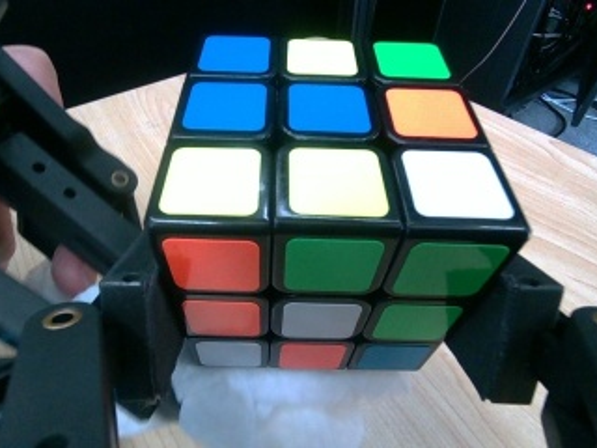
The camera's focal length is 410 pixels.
How far does the surface at [441, 200] lie from the point of view of this shot? (in m)

approximately 0.057 m

What's the distance to the surface at [161, 385] from the camera position? (in m)

approximately 0.067 m

What is the true 3D distance from the surface at [560, 88] to the surface at [297, 392]? (in m)

approximately 2.029 m

Which object, the surface at [297, 392] or the surface at [284, 68], has more distance to the camera?

the surface at [297, 392]

Is the surface at [323, 336] or the surface at [327, 198] the nearer one?

the surface at [327, 198]

